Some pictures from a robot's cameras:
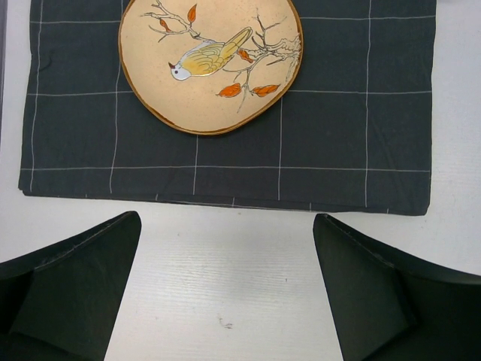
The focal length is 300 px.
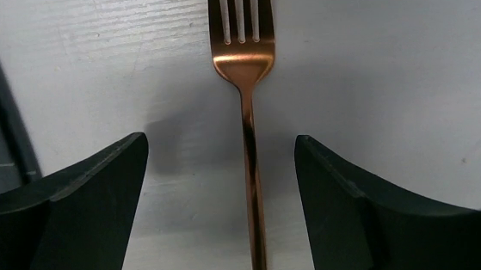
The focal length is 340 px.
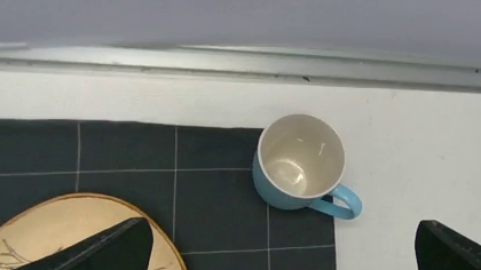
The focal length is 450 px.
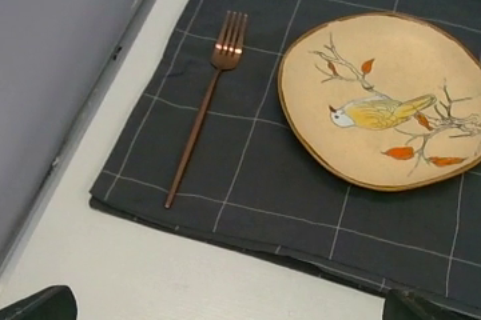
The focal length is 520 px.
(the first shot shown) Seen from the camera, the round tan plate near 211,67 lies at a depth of 33.2 cm.
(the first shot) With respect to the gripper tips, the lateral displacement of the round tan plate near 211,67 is 2.5 cm left.
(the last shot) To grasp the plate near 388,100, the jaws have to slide right.
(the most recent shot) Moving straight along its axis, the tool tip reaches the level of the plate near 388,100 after 32.4 cm.
